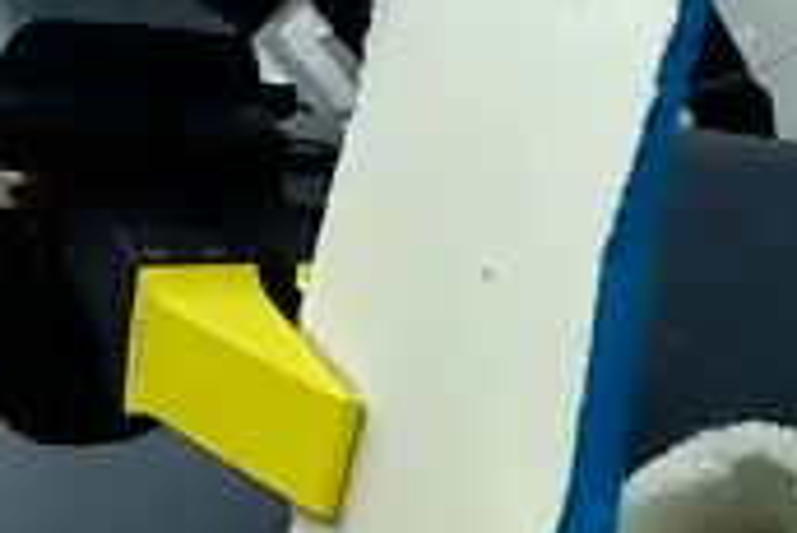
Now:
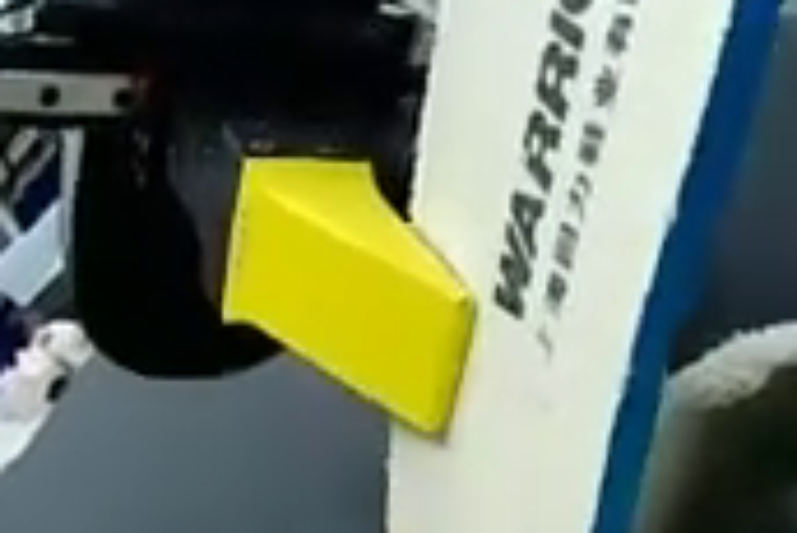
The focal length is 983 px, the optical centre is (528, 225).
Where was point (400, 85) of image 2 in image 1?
moved
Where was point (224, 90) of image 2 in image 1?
moved
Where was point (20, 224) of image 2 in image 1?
out of view
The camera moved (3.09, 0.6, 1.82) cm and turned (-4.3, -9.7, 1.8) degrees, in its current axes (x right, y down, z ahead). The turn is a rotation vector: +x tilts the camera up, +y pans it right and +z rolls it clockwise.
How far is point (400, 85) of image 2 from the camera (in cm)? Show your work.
Match in image 1: it moved, so can't triangulate
Depth ≈ 20.4 cm
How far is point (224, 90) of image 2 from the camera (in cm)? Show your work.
Match in image 1: it moved, so can't triangulate
Depth ≈ 18.5 cm
